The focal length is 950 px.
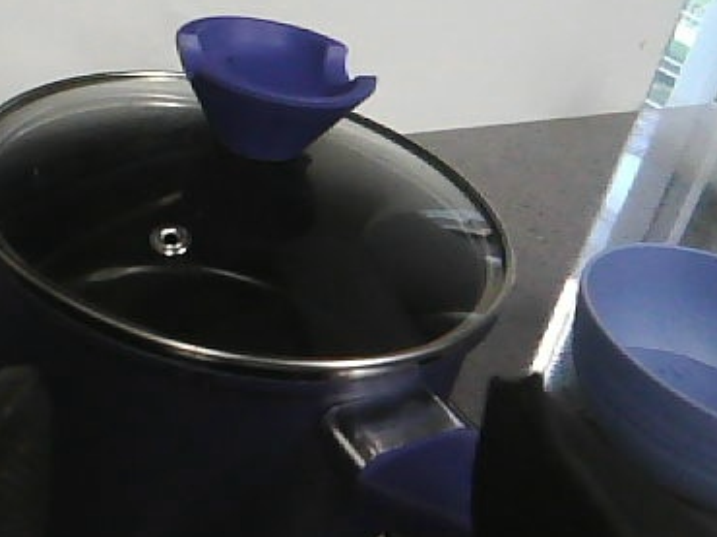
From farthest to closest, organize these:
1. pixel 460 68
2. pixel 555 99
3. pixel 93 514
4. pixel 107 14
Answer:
pixel 555 99 → pixel 460 68 → pixel 107 14 → pixel 93 514

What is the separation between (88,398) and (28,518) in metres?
0.151

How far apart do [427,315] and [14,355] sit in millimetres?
114

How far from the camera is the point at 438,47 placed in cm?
68.9

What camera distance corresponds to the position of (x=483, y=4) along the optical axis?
69.2cm

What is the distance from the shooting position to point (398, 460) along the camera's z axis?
24.0 cm

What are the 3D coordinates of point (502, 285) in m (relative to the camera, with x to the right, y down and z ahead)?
(0.042, 0.005, 0.290)

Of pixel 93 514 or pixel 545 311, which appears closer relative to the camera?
pixel 93 514

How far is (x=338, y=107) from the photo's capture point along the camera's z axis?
10.19 inches

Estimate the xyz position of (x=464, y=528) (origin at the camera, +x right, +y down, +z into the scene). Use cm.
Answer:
(2.2, 5.6, 22.0)

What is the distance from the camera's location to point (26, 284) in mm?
239

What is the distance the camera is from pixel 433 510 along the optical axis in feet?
0.749

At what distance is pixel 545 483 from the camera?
9.7 centimetres

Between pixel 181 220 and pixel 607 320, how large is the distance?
30.0 cm

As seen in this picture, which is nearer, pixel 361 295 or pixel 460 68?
pixel 361 295

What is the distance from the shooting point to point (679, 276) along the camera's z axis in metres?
0.518

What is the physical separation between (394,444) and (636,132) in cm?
64.8

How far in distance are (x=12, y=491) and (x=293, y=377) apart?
0.466ft

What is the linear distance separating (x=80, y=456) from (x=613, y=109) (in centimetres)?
70.0

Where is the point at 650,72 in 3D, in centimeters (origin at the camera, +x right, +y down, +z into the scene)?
(25.7, -17.4, 86.4)

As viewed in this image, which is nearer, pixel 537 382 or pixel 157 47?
pixel 537 382

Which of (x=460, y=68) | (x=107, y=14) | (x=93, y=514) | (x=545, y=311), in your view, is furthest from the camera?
(x=460, y=68)

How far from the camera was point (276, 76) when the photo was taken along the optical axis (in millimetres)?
283
